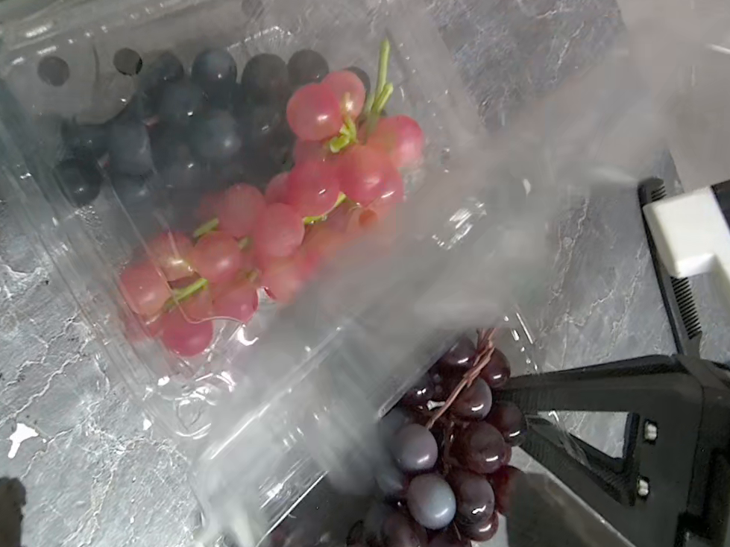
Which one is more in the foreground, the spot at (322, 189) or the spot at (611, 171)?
The spot at (322, 189).
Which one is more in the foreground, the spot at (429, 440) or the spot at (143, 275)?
The spot at (143, 275).
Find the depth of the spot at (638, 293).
41 centimetres.
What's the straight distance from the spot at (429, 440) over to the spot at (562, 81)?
27 centimetres.
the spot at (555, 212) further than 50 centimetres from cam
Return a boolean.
False
